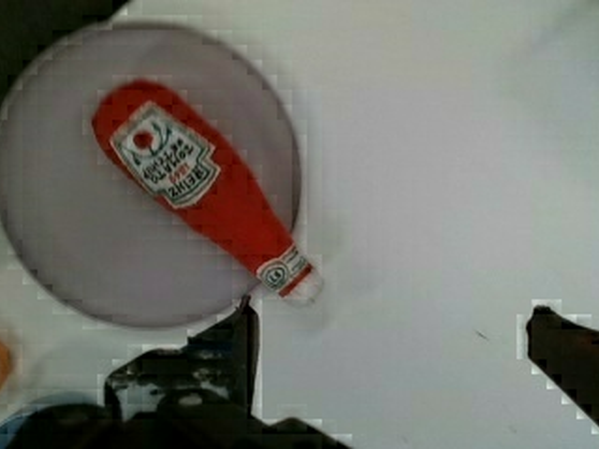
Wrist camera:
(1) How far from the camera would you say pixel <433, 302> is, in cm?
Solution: 44.2 centimeters.
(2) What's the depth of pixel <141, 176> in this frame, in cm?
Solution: About 38.9 centimeters.
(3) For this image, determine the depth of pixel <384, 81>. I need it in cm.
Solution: 44.6 centimeters from the camera.
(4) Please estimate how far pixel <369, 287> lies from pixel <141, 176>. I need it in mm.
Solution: About 185 millimeters apart.
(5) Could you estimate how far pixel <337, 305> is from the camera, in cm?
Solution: About 43.5 centimeters.
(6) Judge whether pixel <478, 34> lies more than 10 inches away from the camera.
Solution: yes
